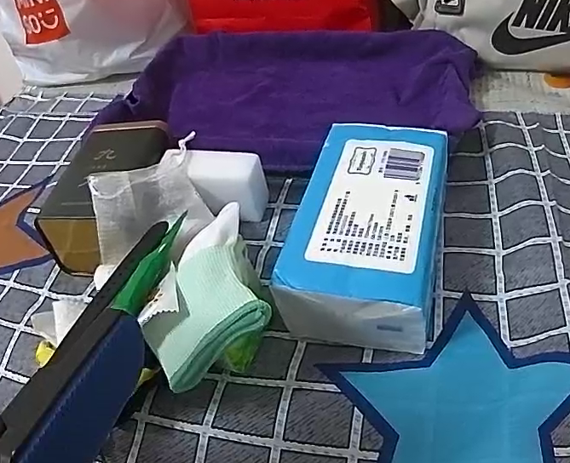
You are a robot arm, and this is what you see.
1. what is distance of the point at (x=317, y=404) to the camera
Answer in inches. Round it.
~12 in
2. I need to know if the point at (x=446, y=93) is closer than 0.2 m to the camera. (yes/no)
No
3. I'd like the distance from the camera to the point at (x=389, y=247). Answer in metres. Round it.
~0.30 m
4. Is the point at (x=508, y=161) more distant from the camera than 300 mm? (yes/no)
Yes
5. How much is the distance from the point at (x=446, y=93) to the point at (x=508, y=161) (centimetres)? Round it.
~10 cm
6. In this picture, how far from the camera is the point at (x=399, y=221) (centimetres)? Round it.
~31 cm
